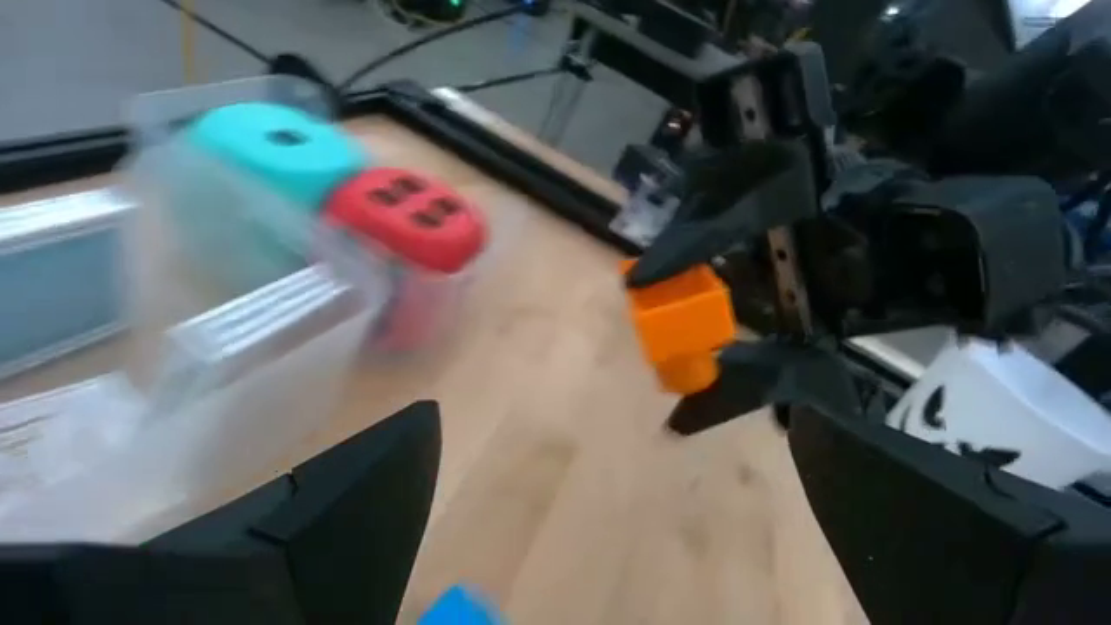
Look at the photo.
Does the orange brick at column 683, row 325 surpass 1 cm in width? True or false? True
